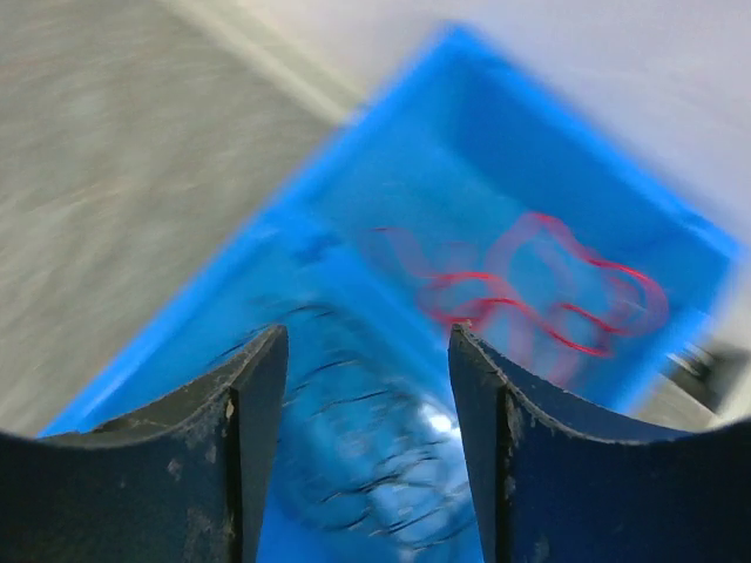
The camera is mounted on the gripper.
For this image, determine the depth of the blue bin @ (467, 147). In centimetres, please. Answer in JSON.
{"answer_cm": 33.3}
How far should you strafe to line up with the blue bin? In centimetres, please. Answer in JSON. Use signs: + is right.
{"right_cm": 7.3}
